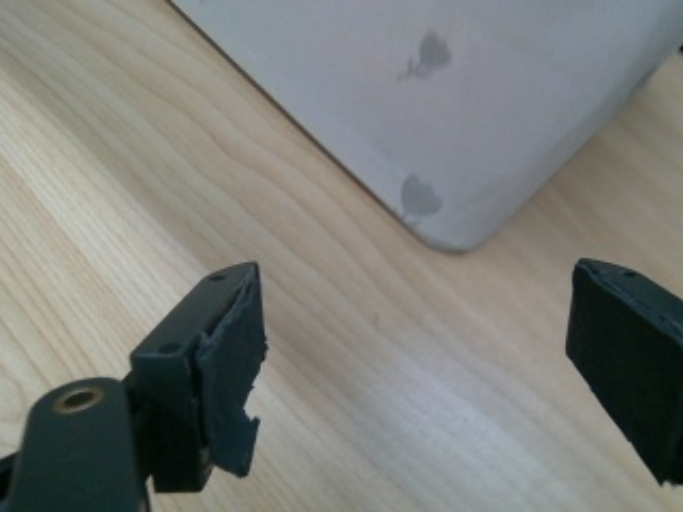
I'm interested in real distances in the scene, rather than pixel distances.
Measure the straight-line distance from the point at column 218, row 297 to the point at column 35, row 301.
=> Close to 109 mm.
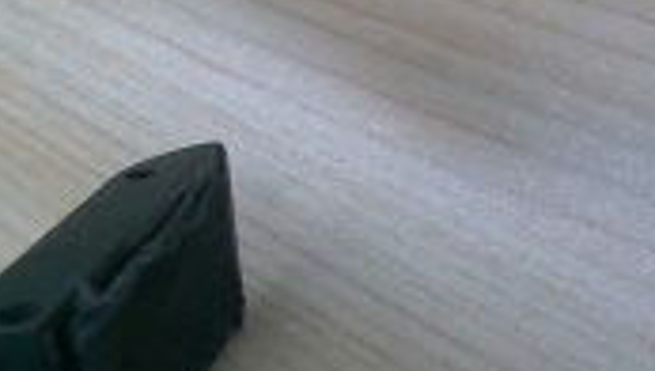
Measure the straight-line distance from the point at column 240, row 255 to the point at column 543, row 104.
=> Close to 46 mm.
